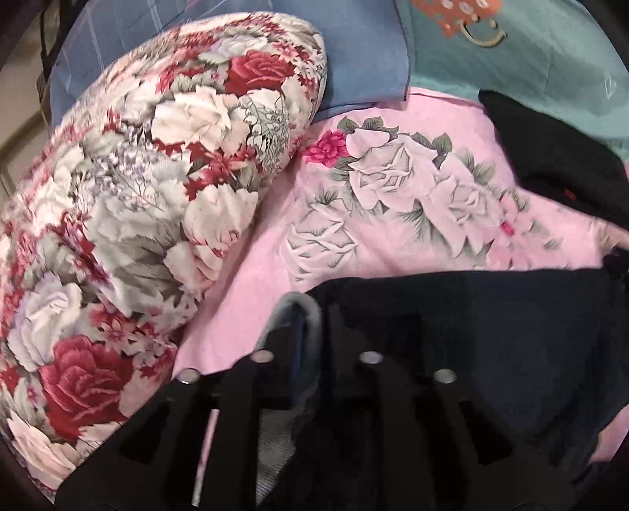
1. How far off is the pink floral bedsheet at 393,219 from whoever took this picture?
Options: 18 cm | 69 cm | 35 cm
18 cm
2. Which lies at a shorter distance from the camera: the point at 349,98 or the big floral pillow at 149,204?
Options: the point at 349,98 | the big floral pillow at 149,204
the big floral pillow at 149,204
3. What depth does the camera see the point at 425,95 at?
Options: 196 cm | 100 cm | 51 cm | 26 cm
26 cm
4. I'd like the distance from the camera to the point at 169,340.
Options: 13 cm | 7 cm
13 cm
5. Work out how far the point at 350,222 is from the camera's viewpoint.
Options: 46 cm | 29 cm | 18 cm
18 cm
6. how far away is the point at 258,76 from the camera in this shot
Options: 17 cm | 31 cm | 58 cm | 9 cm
17 cm
